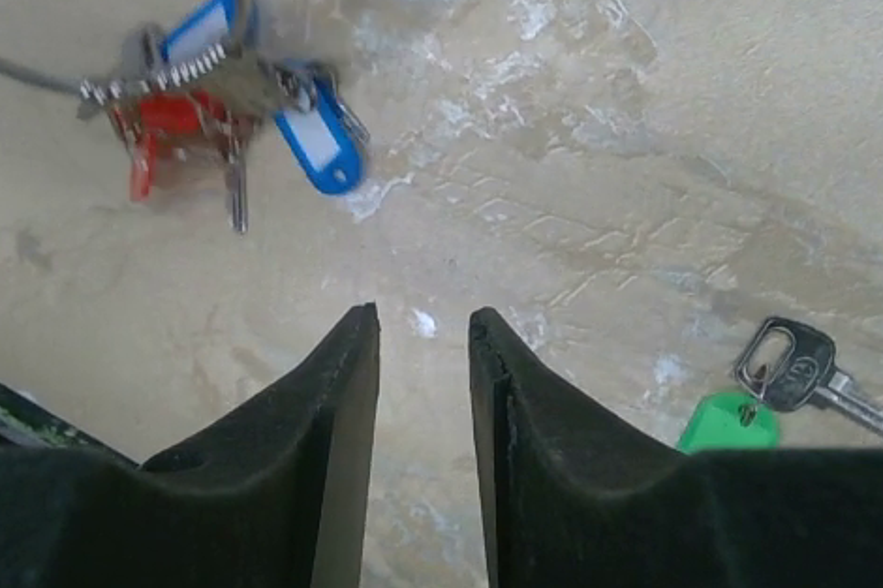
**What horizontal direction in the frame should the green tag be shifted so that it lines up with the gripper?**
left

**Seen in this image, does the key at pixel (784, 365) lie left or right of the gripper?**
right

